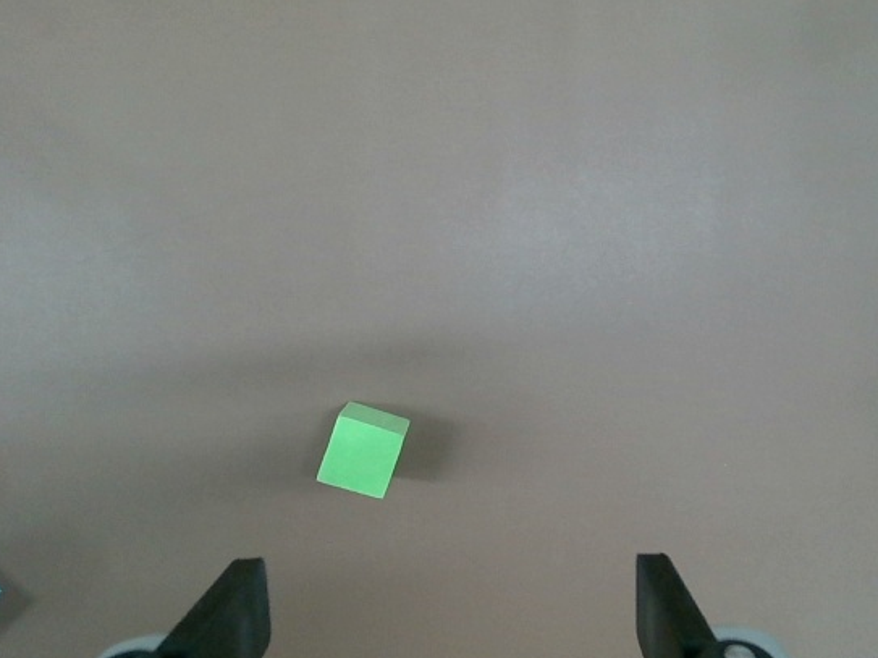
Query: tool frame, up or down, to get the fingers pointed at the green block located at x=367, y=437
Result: down
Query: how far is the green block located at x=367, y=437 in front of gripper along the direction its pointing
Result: approximately 36.4 centimeters
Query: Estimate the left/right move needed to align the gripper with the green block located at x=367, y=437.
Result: left: 9.4 centimeters
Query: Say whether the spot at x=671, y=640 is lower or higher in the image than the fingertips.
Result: lower
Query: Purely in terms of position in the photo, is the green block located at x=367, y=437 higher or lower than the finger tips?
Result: higher
